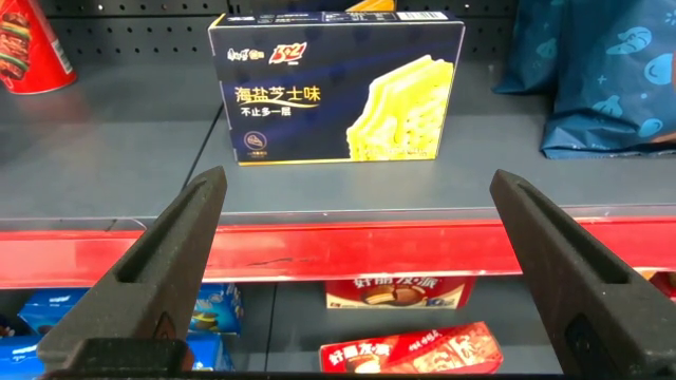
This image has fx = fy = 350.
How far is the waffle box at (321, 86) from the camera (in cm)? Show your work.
Actual size ≈ 20.4 cm
Edges: (221, 90), (452, 83)
Apparent size = √((452 - 221)² + (90 - 83)²) = 231 px
Depth = focal length · actual size / apparent size = 350 · 20.4 / 231 = 30.9 cm
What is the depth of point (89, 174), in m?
0.32
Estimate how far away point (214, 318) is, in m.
0.68
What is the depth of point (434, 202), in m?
0.30
